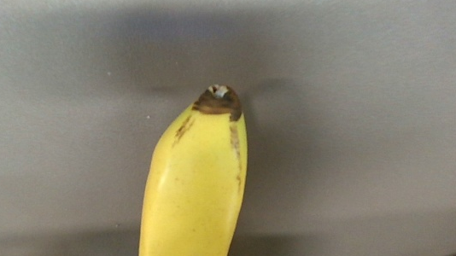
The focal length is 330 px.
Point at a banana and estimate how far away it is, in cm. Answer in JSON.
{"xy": [194, 192], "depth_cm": 10.8}
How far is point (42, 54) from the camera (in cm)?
12.2
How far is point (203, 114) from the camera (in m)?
0.101
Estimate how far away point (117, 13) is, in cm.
11.4
